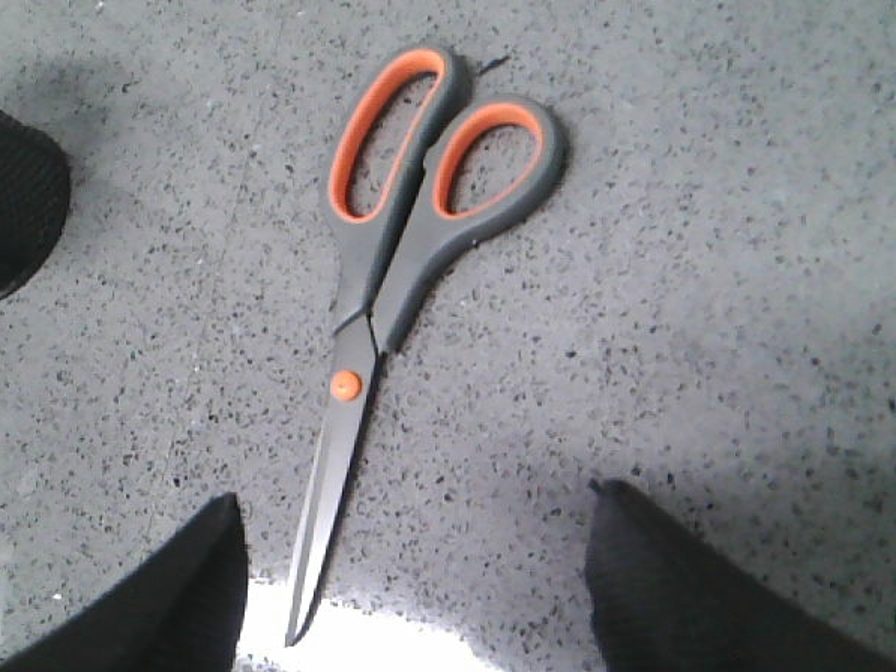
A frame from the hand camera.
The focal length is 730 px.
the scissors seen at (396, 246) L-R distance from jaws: Left: 0.7 cm.
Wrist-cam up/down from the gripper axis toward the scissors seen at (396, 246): Up.
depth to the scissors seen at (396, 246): 24.6 cm.
